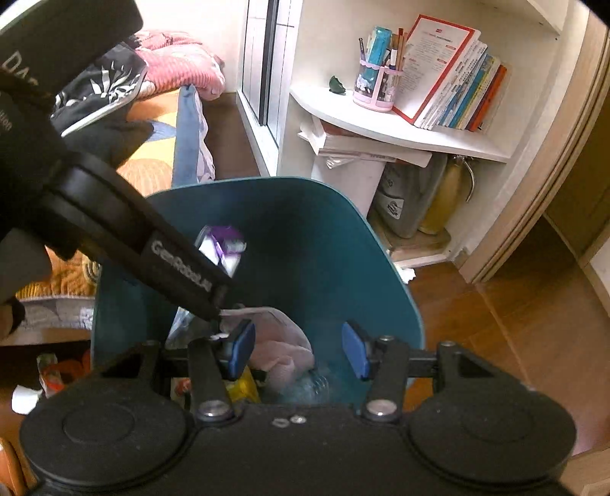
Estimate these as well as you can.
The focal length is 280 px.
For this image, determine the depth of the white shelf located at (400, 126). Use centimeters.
Approx. 50.3 cm.
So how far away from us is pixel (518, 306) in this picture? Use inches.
Approx. 30.8 in.
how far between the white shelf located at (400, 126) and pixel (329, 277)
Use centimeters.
Approx. 38.6 cm.
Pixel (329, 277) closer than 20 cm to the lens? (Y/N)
N.
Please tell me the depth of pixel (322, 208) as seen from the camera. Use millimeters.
Approx. 286 mm.
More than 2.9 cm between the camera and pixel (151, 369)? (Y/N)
Y.
